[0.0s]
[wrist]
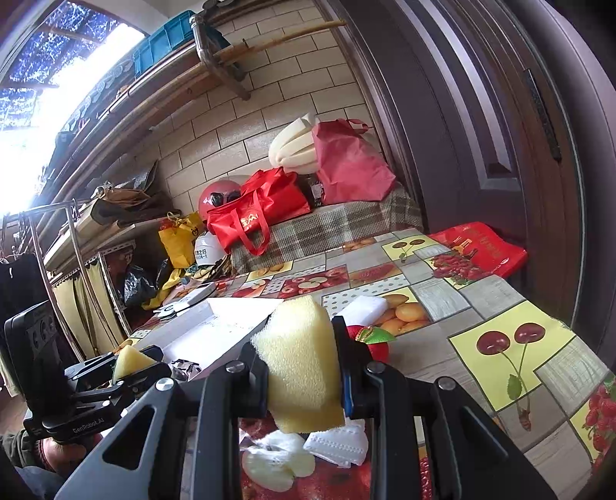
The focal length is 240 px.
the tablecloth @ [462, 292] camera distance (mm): 286
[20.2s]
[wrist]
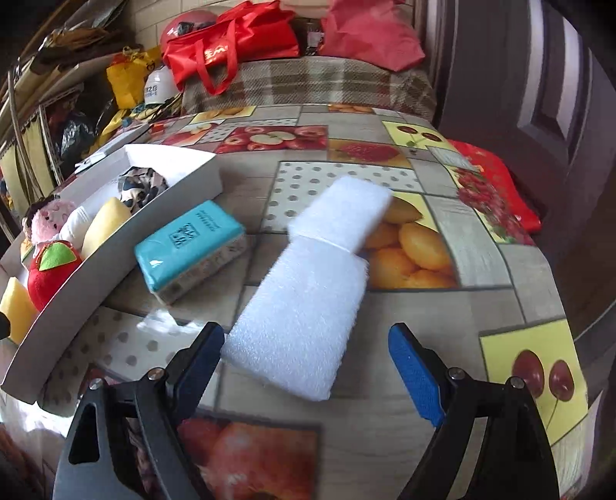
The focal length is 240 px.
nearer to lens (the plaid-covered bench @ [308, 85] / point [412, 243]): point [412, 243]
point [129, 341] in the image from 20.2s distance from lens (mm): 120
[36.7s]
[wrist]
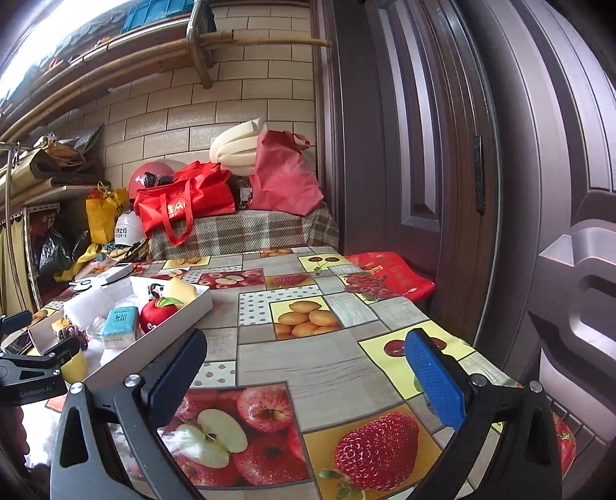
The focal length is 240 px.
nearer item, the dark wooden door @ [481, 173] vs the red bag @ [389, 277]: dark wooden door
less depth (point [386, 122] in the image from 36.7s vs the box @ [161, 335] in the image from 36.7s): box @ [161, 335] in the image from 36.7s
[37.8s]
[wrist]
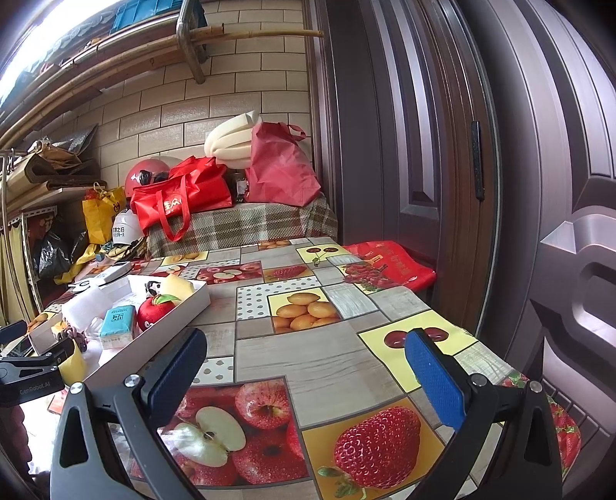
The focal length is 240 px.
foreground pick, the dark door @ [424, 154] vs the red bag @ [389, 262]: dark door
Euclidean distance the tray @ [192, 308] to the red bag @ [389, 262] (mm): 634
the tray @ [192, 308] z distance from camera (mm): 345
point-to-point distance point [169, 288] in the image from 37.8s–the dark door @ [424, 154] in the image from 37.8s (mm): 752
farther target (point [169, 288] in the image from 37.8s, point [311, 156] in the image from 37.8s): point [311, 156] in the image from 37.8s
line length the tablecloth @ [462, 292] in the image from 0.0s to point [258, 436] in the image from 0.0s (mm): 316
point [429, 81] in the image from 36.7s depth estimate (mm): 510
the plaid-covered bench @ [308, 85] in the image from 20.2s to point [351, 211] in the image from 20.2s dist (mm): 552
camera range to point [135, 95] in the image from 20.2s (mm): 567
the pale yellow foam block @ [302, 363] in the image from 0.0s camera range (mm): 78
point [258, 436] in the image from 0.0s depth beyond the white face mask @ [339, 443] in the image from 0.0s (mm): 47
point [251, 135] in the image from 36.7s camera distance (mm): 823
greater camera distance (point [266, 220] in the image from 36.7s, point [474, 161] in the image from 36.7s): point [266, 220] in the image from 36.7s
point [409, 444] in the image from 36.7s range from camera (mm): 139
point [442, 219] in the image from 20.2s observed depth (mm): 195
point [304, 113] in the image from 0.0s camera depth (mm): 1049
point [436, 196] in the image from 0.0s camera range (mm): 730
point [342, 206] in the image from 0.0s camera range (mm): 807
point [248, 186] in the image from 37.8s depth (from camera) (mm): 943
